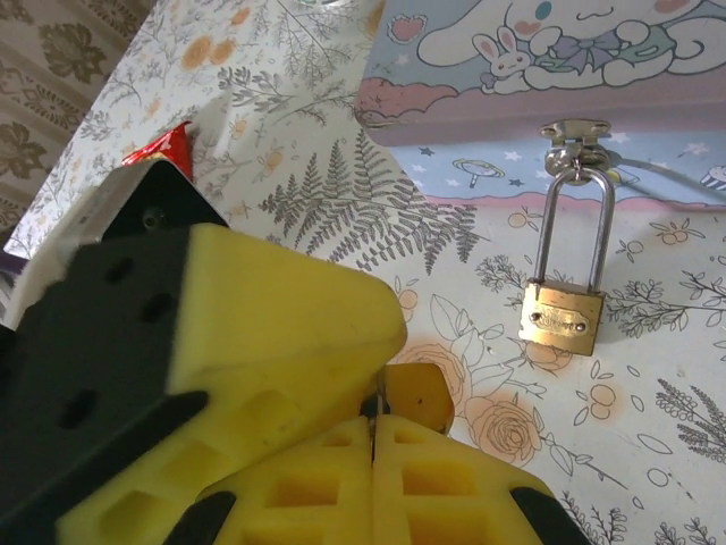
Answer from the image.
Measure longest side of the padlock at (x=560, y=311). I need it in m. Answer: Around 0.071 m
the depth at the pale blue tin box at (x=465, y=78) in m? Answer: Around 0.166 m
